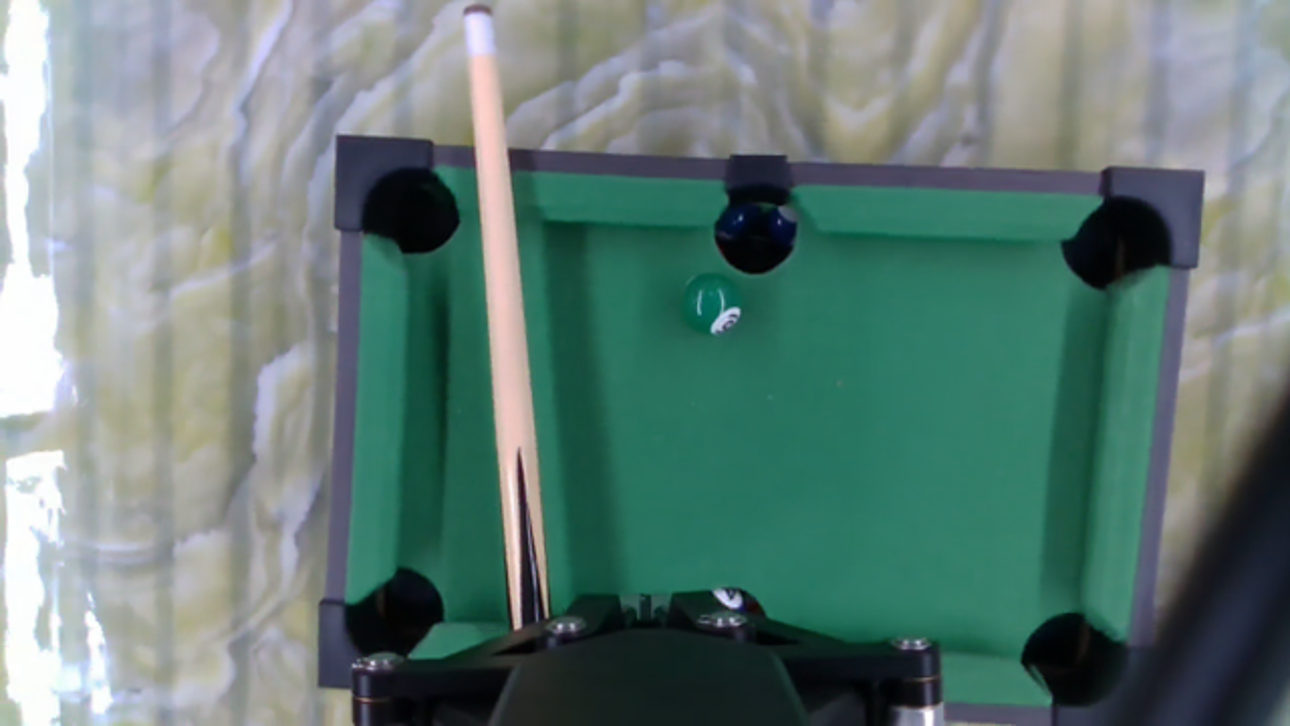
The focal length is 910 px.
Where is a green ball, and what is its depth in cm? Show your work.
Pixel: (714, 311)
Edges: (712, 275), (712, 333)
Size in pixels = 333 - 275 = 58 px
True size ≈ 2.4 cm
Depth = focal length · true size / size in pixels = 910 · 2.4 / 58 = 37.7 cm
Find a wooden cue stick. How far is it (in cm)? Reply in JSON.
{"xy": [508, 335], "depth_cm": 36.8}
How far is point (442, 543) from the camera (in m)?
0.406
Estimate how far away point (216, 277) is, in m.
0.457
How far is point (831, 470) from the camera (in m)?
0.397
